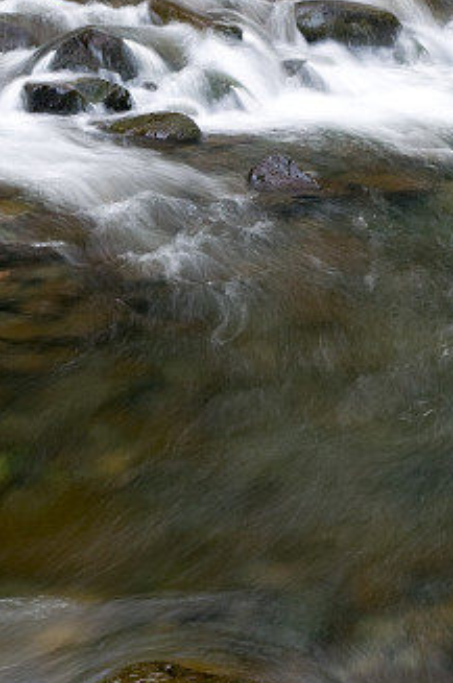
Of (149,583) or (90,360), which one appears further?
(90,360)

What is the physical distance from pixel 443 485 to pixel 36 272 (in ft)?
6.51

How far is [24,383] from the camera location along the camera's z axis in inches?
151

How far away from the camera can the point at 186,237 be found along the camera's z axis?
501 cm

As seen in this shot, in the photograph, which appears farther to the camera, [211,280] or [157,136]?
[157,136]

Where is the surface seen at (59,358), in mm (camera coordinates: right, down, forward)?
(-574, 57, 3993)

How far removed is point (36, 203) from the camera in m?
5.17

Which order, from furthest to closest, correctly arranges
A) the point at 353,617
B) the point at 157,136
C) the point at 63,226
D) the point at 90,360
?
the point at 157,136
the point at 63,226
the point at 90,360
the point at 353,617

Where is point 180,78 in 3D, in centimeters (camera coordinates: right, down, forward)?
(-26, -150, 661)

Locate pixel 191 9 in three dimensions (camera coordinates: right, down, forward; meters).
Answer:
(-0.23, -2.13, 7.43)

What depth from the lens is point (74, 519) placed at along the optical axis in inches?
126

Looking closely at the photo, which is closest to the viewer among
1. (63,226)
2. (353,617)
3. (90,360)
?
(353,617)

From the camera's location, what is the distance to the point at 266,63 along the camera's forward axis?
6834 mm

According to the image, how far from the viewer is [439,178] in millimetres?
5627

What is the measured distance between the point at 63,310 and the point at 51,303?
0.07 meters

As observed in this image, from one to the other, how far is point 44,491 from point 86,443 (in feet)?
0.90

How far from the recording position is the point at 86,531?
124 inches

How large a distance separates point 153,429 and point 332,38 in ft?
13.8

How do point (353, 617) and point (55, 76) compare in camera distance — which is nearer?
point (353, 617)

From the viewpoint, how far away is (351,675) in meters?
2.60

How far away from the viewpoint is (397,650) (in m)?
2.67

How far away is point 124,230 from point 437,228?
1384 millimetres

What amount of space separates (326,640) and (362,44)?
5154 mm
